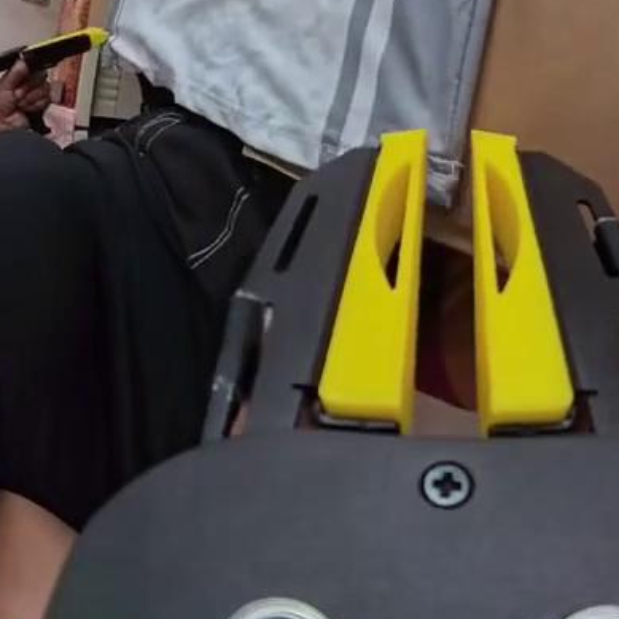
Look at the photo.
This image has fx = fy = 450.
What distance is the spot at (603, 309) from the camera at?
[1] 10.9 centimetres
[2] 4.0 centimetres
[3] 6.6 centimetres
3
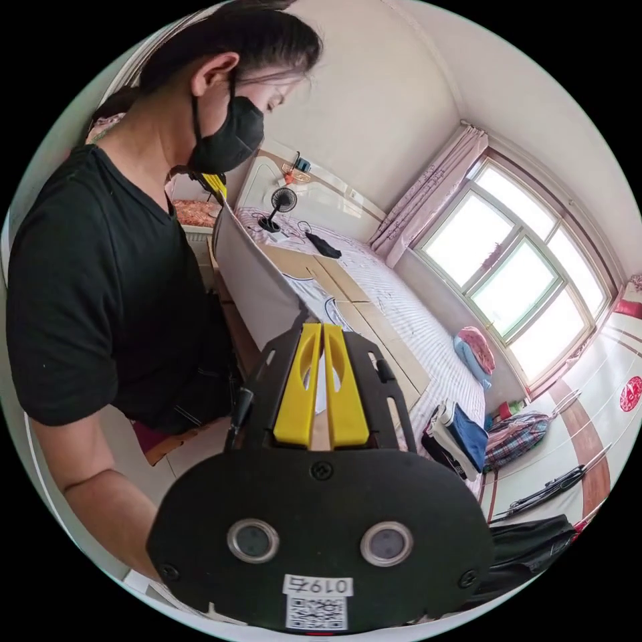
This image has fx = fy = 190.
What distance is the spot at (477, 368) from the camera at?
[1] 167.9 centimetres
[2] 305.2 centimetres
1
